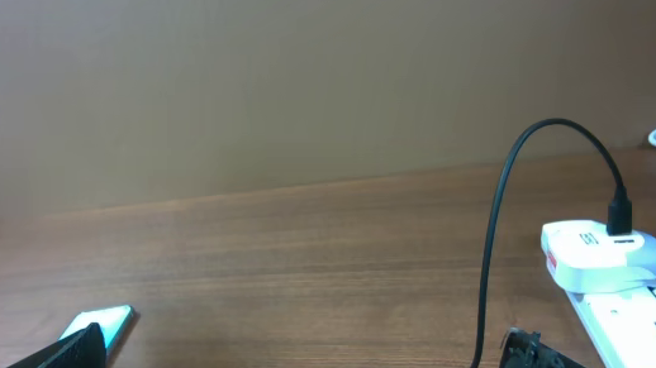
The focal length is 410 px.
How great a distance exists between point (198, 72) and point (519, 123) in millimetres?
455

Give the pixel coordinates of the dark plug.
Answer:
(619, 216)

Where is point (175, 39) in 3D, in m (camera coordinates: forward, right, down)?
(0.576, -0.216, -0.204)

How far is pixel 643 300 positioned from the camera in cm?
29.5

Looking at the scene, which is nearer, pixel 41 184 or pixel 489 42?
pixel 489 42

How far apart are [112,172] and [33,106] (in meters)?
0.16

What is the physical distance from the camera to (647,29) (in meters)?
0.51

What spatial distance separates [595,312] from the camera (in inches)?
11.62

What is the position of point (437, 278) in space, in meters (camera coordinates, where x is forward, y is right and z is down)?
(0.388, 0.102, 0.089)

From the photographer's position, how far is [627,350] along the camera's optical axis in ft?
0.86

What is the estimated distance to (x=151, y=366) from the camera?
13.56 inches

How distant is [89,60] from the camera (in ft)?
1.97

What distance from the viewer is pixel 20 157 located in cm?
69.1

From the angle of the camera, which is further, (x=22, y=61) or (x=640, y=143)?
(x=22, y=61)

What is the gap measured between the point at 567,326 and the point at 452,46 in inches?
14.39

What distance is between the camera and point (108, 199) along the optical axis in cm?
70.7

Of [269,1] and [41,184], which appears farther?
[41,184]

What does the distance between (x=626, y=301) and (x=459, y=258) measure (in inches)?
5.52
